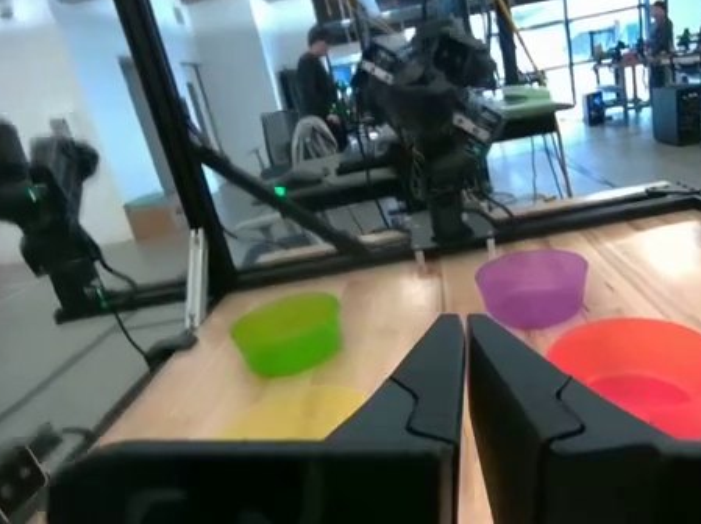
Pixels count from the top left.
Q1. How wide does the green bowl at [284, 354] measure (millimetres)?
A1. 101 mm

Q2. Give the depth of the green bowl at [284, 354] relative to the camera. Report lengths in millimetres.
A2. 505 mm

